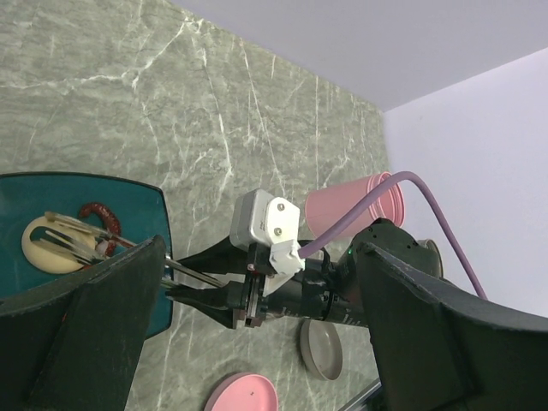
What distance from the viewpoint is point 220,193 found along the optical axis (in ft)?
1.676

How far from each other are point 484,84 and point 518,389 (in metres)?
1.047

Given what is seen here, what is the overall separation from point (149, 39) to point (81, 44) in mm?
99

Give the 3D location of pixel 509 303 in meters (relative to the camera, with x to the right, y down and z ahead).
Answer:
(0.605, 0.246, 0.849)

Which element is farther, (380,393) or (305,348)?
(380,393)

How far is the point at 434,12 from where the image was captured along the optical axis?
0.636 m

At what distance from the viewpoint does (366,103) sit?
971 mm

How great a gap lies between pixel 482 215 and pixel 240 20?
0.775m

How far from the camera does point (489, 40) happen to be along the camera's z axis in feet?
2.462

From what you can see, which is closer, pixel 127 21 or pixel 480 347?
pixel 480 347

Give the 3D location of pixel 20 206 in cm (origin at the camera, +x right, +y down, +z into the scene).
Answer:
(-23.5, -0.1, 30.8)

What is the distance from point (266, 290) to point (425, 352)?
19.0cm

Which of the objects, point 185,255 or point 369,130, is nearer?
point 185,255

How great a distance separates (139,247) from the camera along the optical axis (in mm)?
130

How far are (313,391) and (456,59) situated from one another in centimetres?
81.9

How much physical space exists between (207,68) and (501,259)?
0.848 metres

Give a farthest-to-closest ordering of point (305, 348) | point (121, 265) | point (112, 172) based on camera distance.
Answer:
point (305, 348)
point (112, 172)
point (121, 265)

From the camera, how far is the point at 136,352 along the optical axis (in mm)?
121

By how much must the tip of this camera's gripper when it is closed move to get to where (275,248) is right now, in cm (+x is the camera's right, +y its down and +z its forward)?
(0.7, 1.0, 7.5)

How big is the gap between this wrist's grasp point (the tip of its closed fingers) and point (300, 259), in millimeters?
79

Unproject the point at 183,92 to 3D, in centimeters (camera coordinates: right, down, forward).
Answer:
(-13.2, -17.0, 49.4)

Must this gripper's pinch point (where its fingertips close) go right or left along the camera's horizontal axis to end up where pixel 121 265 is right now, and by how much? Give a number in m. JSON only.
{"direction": "left", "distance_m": 0.044}

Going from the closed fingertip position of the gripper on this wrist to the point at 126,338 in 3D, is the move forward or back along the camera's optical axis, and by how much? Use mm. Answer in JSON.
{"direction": "back", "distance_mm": 37}

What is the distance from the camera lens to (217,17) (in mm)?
564

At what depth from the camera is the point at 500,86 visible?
0.864 meters

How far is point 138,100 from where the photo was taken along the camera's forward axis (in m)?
0.438

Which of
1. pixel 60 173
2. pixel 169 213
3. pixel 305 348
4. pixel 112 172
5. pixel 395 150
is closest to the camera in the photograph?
pixel 60 173
